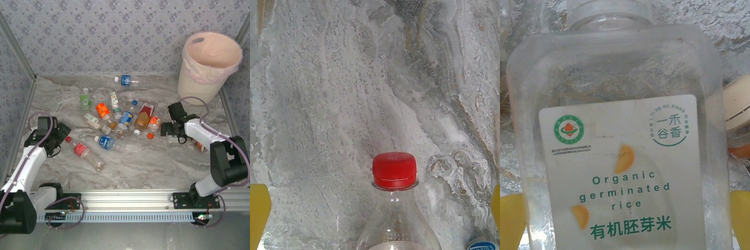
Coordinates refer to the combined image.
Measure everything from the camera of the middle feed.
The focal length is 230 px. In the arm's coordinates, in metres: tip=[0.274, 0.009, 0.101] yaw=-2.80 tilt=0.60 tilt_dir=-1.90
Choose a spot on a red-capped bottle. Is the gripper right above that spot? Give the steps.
Red-capped bottle: at (393, 171)
Where the gripper would land: (335, 158)
Offset right in the picture ≈ 0.029 m
Offset up in the picture ≈ -0.003 m
Picture right, in the arm's axes = (cos(yaw), sin(yaw)) = (cos(-2.80), sin(-2.80)) = (-0.942, -0.335)
Picture up, in the arm's axes = (-sin(yaw), cos(yaw)) = (0.335, -0.942)
Move = offset right × picture right + offset up × picture up = 0.029 × (-0.942, -0.335) + (-0.003) × (0.335, -0.942) = (-0.028, -0.007) m
Target = tip + move = (0.274, 0.009) + (-0.028, -0.007) = (0.246, 0.002) m
Length of the move = √((-0.028)² + (-0.007)²) = 0.029 m
Lined up (within 0.02 m)? 0.029 ≥ 0.02, so no
